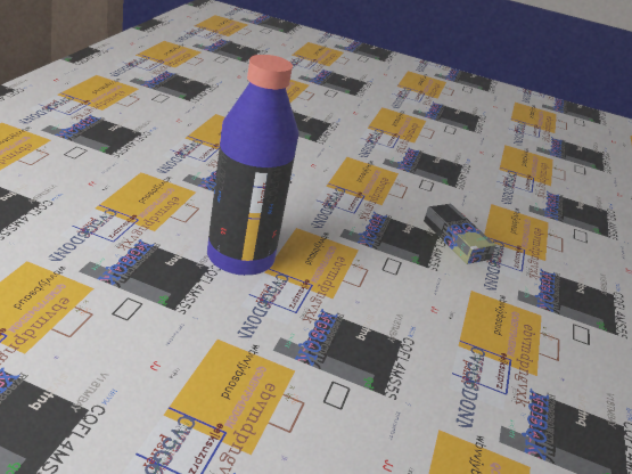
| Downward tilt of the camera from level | 35° |
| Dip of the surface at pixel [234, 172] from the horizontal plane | 90° |
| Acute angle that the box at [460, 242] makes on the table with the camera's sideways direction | 63° |
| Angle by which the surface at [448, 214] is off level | 1° |
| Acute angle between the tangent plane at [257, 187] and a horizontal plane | 90° |
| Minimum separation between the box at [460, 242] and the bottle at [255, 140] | 163 mm |
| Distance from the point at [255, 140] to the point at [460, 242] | 232 mm |
